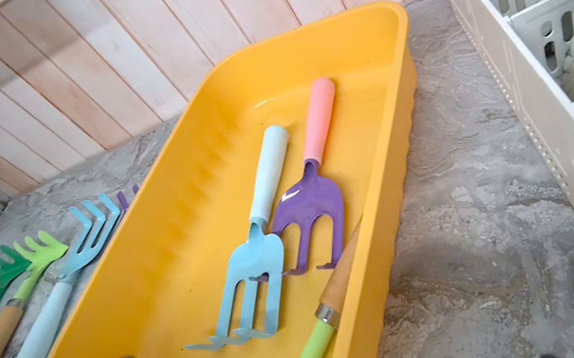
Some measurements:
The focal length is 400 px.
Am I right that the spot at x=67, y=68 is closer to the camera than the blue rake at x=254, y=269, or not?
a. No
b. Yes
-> a
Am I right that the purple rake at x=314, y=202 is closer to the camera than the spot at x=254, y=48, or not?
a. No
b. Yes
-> b
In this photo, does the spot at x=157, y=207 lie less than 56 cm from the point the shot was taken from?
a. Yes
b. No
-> a
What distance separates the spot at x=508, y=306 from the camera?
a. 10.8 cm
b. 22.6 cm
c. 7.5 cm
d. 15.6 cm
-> b
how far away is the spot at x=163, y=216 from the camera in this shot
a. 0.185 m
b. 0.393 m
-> b
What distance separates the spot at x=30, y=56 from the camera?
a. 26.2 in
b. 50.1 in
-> a
